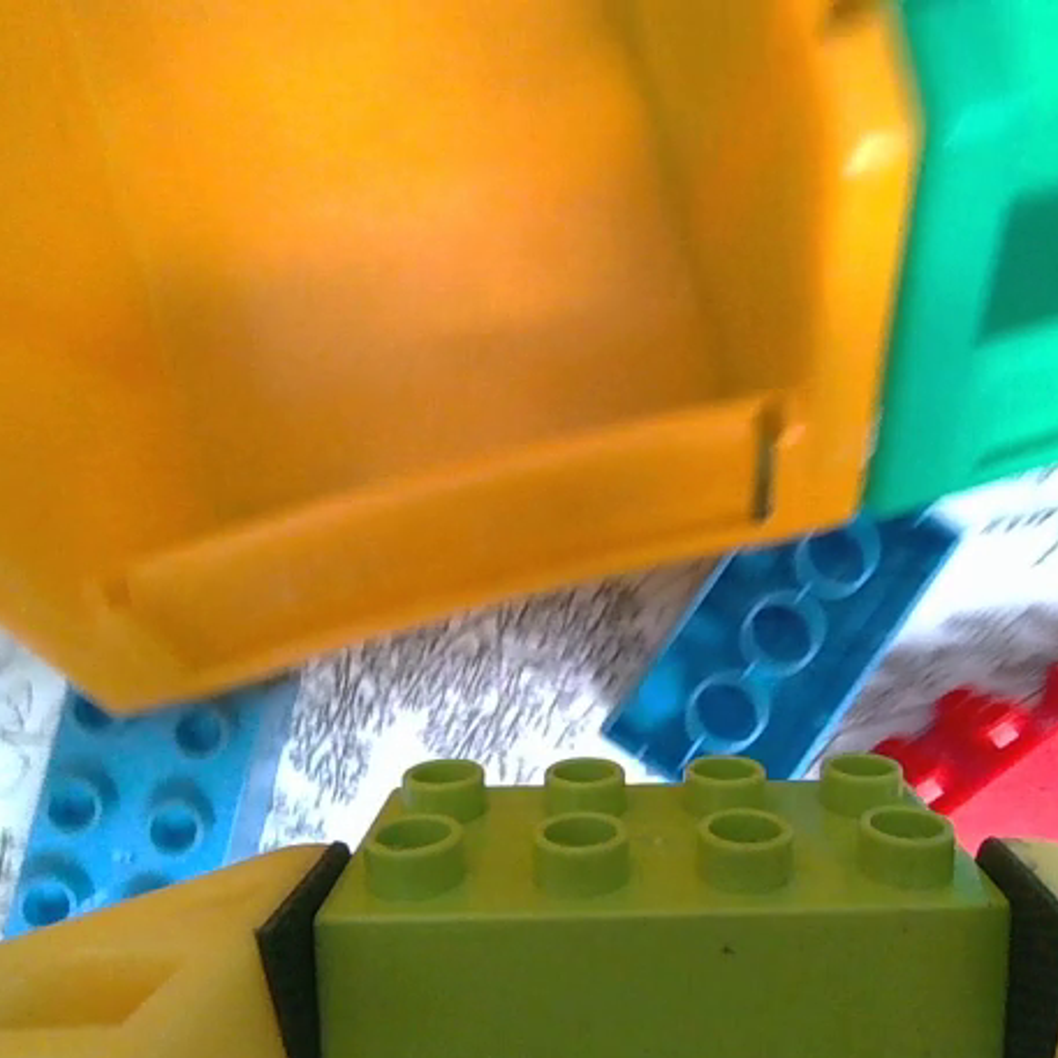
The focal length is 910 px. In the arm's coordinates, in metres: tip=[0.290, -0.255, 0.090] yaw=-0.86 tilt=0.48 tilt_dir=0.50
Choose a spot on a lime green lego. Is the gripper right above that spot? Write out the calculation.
Lime green lego: pixel (584, 936)
Going straight down, the gripper lands at: (664, 886)
Error right in the image: about -0.009 m
Error up in the image: about 0.002 m
Image right, in the arm's axes = (cos(yaw), sin(yaw)) = (cos(-0.86), sin(-0.86)) = (0.652, -0.758)
Image up, in the arm's axes = (-sin(yaw), cos(yaw)) = (0.758, 0.652)
Move = error right * image right + error up * image up = -0.009 * (0.652, -0.758) + 0.002 * (0.758, 0.652) = (-0.004, 0.008) m
Target = tip + move = (0.290, -0.255) + (-0.004, 0.008) = (0.286, -0.247) m
Distance to move = sqrt((-0.004)^2 + 0.008^2) = 0.009 m
Lined up (within 0.02 m)? 0.009 < 0.02, so yes
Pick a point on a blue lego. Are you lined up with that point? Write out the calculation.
Blue lego: pixel (760, 670)
Going straight down, the gripper lands at: (664, 886)
Error right in the image: about 0.023 m
Error up in the image: about 0.016 m
Image right, in the arm's axes = (cos(yaw), sin(yaw)) = (cos(-0.86), sin(-0.86)) = (0.652, -0.758)
Image up, in the arm's axes = (-sin(yaw), cos(yaw)) = (0.758, 0.652)
Move = error right * image right + error up * image up = 0.023 * (0.652, -0.758) + 0.016 * (0.758, 0.652) = (0.027, -0.007) m
Target = tip + move = (0.290, -0.255) + (0.027, -0.007) = (0.317, -0.262) m
Distance to move = sqrt(0.027^2 + (-0.007)^2) = 0.028 m
Lined up (within 0.02 m)? 0.028 >= 0.02, so no
